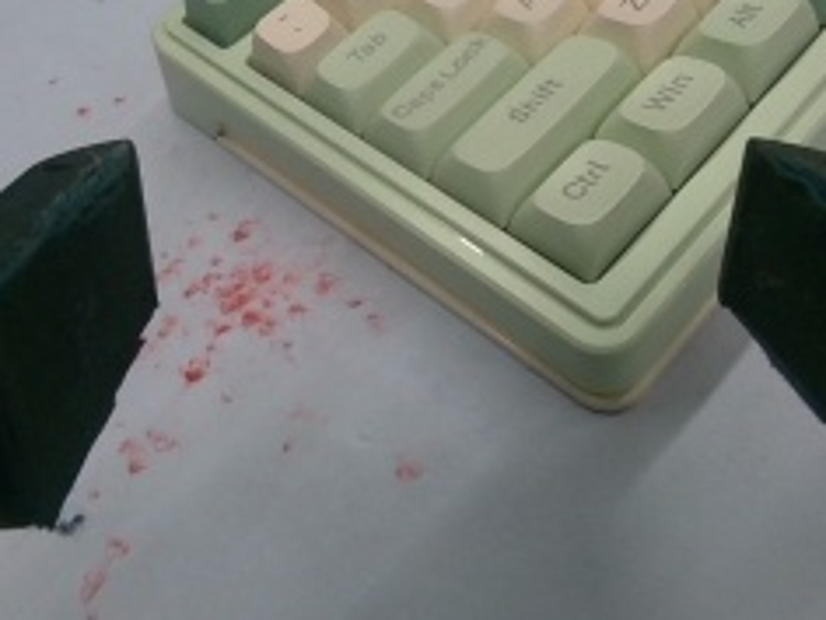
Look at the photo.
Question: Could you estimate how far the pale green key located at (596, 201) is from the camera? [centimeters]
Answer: 12.3 centimeters

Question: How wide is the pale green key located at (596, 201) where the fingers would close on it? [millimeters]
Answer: 22 millimeters

